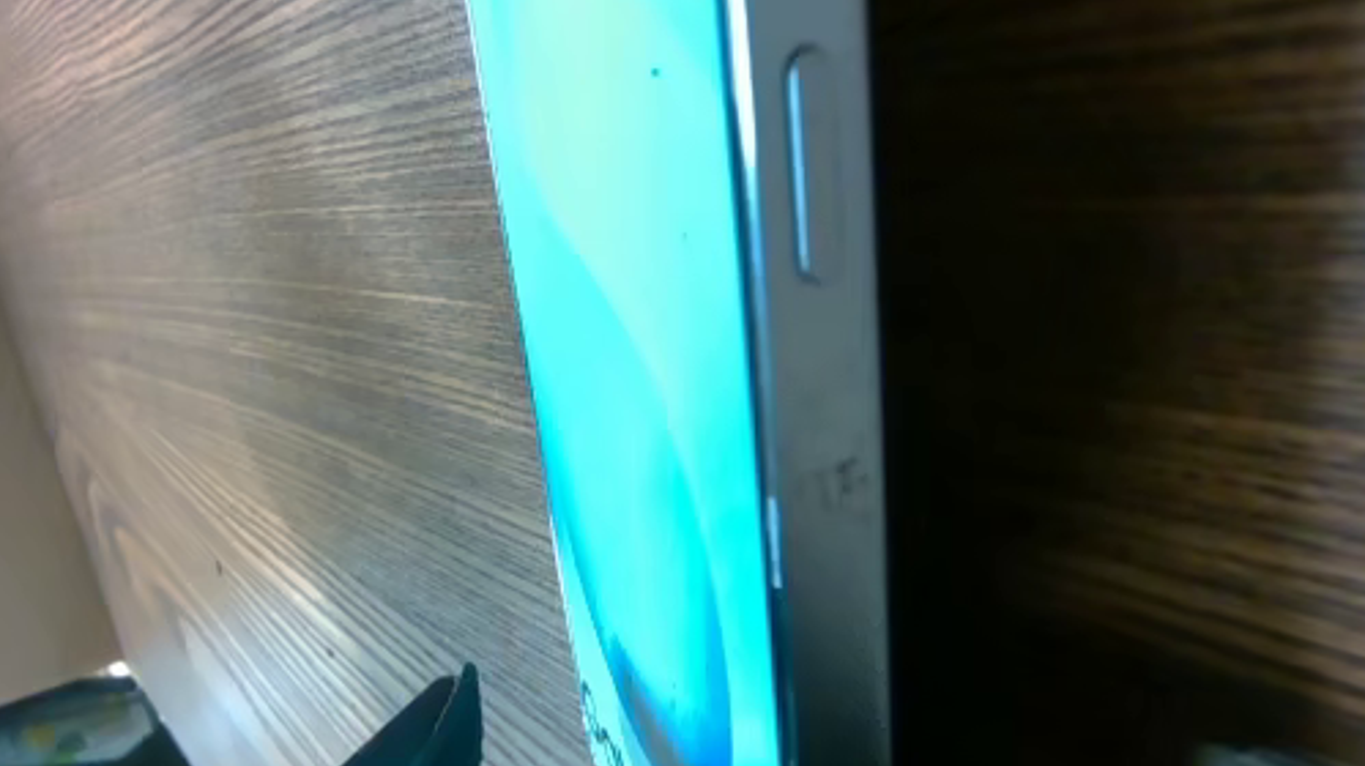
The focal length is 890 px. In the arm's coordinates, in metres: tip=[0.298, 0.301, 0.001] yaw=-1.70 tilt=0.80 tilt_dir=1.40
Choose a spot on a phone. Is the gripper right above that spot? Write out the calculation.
Phone: pixel (750, 619)
Where the gripper would land: (656, 720)
Error right in the picture ≈ 0.019 m
Error up in the picture ≈ 0.030 m
Picture right, in the arm's axes = (cos(yaw), sin(yaw)) = (cos(-1.70), sin(-1.70)) = (-0.129, -0.992)
Picture up, in the arm's axes = (-sin(yaw), cos(yaw)) = (0.992, -0.129)
Move = error right · picture right + error up · picture up = 0.019 · (-0.129, -0.992) + 0.030 · (0.992, -0.129) = (0.027, -0.023) m
New position = tip + move = (0.298, 0.301) + (0.027, -0.023) = (0.325, 0.278) m
Distance to move = √(0.027² + (-0.023)²) = 0.035 m
Lined up (within 0.02 m)? 0.035 ≥ 0.02, so no
